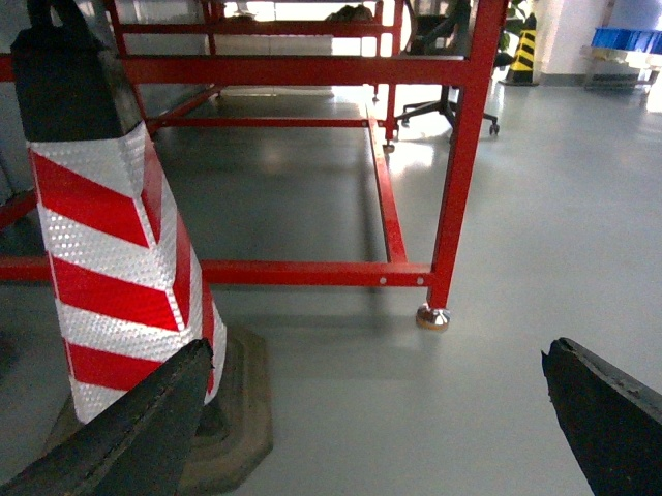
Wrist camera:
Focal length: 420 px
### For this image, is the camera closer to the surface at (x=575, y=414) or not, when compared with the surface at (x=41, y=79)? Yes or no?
Yes.

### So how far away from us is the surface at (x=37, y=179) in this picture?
About 48.0 cm.

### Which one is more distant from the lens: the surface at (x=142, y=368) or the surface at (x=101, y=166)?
The surface at (x=142, y=368), I'd say.

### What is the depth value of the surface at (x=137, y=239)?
Approximately 52.8 cm.

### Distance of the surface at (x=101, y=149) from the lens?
Looks like 48.0 cm.

